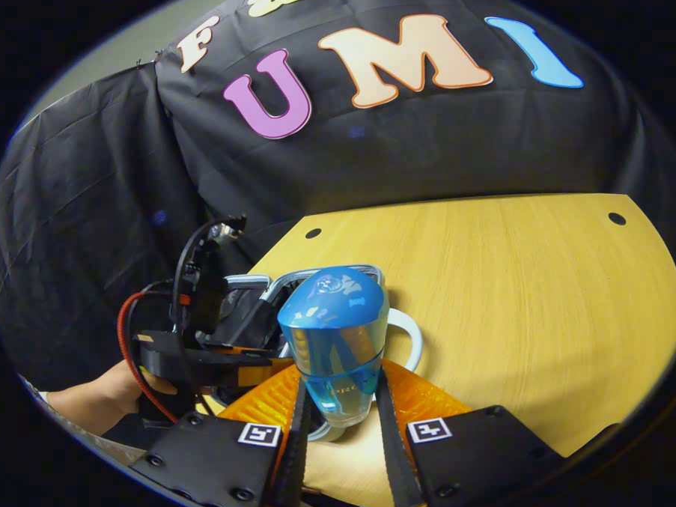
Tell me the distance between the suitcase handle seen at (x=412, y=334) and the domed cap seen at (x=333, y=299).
Somewhere around 9.8 in.
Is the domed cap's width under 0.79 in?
No
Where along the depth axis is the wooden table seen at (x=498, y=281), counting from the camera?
14.2 in, roughly.
